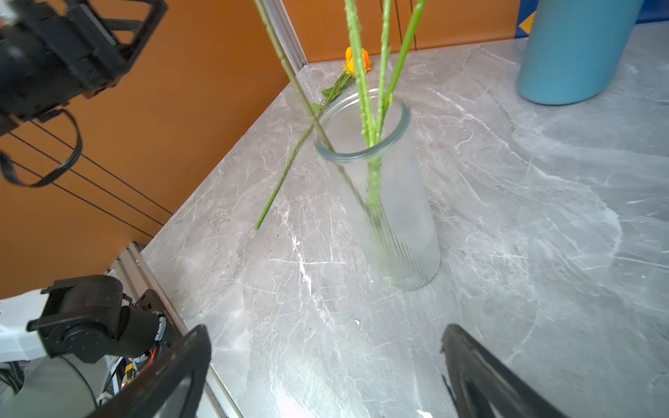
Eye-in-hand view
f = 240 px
Say how the jaws should travel, in their own frame, to arrive at the blue vase at x=582, y=31. In millimetres, please. Digits only. Count right and down and forward as positive.
[+292, -129, +252]
